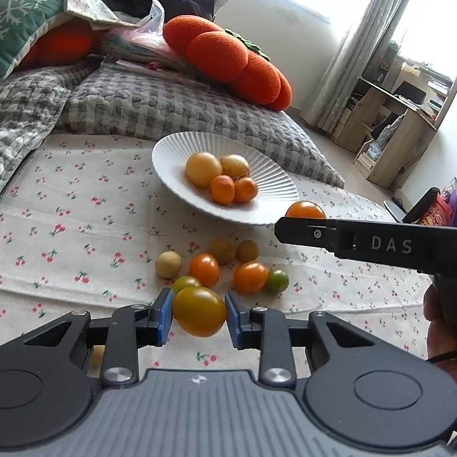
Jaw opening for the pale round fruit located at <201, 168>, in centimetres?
4.8cm, roughly.
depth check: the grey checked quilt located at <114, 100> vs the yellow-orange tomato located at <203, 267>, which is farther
The grey checked quilt is the more distant one.
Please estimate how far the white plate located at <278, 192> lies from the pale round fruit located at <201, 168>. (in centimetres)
I get 12.1cm.
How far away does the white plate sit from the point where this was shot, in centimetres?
38.3cm, roughly.
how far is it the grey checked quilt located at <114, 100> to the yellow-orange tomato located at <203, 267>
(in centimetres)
Somewhere around 32.1cm.
